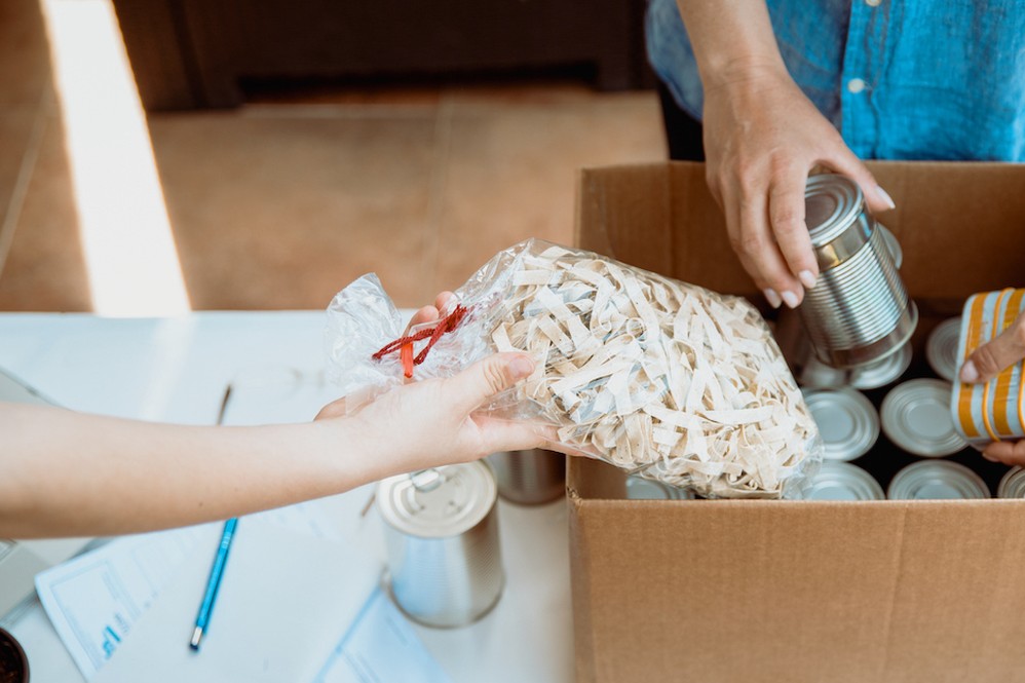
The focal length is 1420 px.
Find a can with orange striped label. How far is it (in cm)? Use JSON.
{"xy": [1002, 390], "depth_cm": 90.9}
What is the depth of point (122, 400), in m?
1.073
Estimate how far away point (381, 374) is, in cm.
79.3
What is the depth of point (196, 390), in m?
1.083
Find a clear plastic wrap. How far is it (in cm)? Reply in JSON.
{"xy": [609, 367], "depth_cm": 78.7}
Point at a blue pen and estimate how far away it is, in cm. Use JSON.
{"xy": [214, 582], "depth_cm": 93.5}
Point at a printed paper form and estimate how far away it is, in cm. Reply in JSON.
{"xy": [136, 581], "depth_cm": 96.2}
